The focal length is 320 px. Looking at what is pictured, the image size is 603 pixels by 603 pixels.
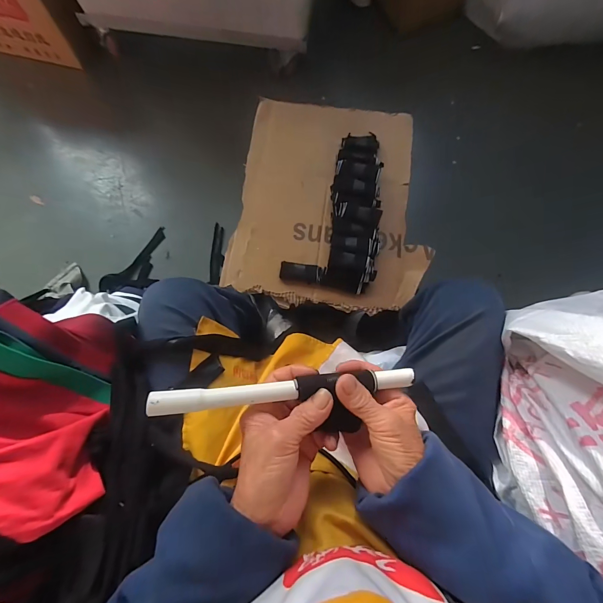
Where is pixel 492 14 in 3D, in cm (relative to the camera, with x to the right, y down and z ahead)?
(68.7, -103.4, 115.9)

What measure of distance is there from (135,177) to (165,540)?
1078 mm

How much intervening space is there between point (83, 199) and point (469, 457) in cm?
122.9

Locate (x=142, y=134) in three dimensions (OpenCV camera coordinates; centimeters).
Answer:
(-65.0, -68.2, 131.4)

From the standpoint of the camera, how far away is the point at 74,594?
325 millimetres

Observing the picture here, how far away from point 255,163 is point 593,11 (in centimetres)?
145.9

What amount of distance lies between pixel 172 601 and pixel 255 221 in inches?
21.40

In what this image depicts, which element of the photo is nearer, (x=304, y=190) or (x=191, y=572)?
(x=191, y=572)

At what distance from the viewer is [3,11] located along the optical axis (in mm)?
1002

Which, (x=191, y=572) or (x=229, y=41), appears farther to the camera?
(x=229, y=41)

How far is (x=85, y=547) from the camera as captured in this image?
341 millimetres

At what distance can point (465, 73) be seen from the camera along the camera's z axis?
131.7 centimetres

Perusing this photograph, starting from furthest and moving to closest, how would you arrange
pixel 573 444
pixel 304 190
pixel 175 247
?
pixel 175 247 > pixel 304 190 > pixel 573 444

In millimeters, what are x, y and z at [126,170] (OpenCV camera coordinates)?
(-571, -428, 1045)

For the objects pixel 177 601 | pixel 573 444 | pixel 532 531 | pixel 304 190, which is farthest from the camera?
pixel 304 190

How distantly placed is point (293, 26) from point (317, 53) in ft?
1.243

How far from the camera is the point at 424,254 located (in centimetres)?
59.8

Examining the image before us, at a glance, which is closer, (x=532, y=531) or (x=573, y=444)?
(x=532, y=531)

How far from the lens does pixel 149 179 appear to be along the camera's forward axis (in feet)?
3.391

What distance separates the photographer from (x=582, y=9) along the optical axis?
1144mm

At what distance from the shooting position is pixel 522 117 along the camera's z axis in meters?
1.484

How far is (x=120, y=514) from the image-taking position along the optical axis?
344mm

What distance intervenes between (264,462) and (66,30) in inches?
58.87
